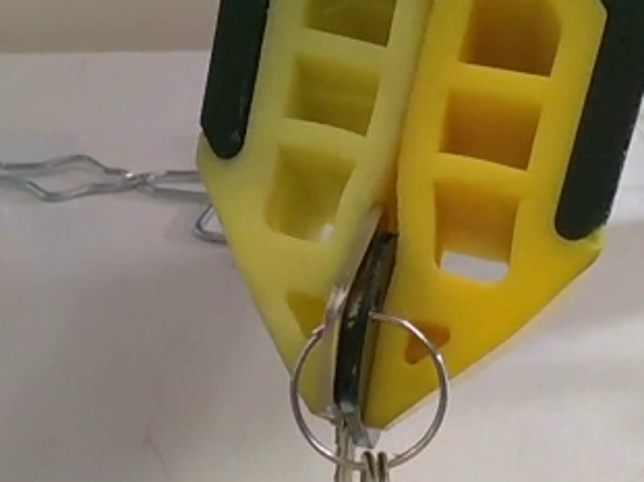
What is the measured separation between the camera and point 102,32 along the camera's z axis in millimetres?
800

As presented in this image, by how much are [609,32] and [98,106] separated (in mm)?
576

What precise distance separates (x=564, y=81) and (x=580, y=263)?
0.02 meters

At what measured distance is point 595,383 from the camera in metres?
0.33

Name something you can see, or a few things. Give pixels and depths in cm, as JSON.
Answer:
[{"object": "black-headed key", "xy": [363, 327], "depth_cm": 9.6}]

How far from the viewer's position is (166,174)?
1.709 ft

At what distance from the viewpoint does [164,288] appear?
0.43 metres

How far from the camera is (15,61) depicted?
2.389 feet

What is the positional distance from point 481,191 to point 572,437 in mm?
246

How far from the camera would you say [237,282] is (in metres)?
0.42

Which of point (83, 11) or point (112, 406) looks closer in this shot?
point (112, 406)

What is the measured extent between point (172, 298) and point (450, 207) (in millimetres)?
337

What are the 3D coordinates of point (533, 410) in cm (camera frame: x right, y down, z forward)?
(8.7, 6.9, 32.5)

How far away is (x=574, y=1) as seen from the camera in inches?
3.54

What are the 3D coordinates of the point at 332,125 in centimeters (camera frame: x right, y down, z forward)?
(0.1, -1.5, 10.6)

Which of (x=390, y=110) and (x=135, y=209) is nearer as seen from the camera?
(x=390, y=110)

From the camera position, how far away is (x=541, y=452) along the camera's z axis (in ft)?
1.01

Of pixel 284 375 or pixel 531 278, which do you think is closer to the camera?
pixel 531 278
